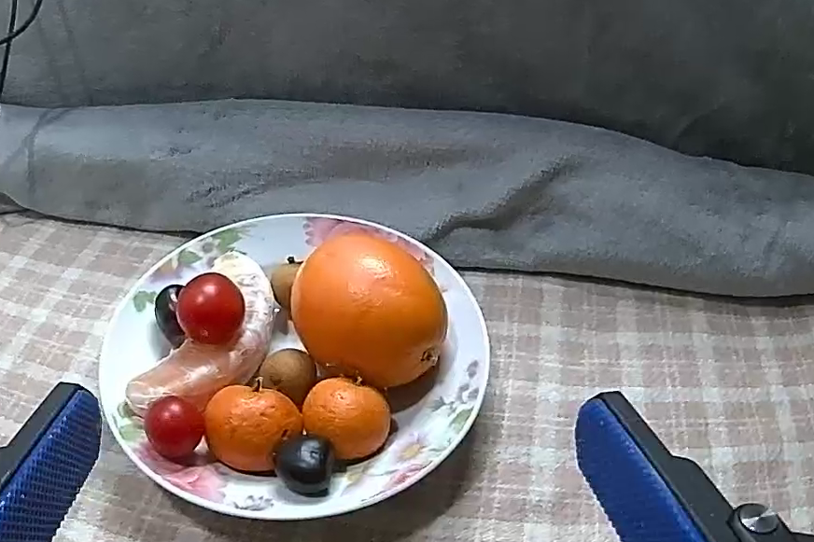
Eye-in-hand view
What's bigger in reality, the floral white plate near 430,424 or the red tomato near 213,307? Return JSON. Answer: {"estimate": "floral white plate"}
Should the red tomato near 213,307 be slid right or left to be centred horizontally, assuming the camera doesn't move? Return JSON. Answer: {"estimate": "right"}
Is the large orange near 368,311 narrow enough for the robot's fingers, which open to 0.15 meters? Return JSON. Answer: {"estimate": true}
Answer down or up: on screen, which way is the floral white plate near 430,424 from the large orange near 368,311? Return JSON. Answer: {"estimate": "down"}
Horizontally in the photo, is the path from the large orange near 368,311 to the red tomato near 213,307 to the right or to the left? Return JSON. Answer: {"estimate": "left"}
